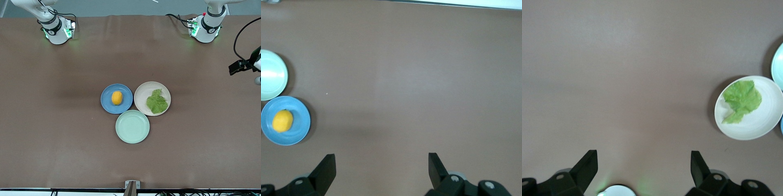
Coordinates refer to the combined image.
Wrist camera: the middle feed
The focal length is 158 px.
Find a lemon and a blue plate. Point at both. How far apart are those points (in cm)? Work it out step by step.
Lemon: at (282, 121), depth ≈ 58.5 cm
Blue plate: at (299, 124), depth ≈ 63.8 cm
Offset in the image plane ≈ 4.0 cm
Depth offset = 63.8 - 58.5 = 5.3 cm
Total distance = √(offset in the image plane² + depth offset²) = √(4.0² + 5.3²) = 6.6 cm
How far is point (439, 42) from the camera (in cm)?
62.7
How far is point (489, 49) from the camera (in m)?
0.627
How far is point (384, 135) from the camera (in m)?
0.649
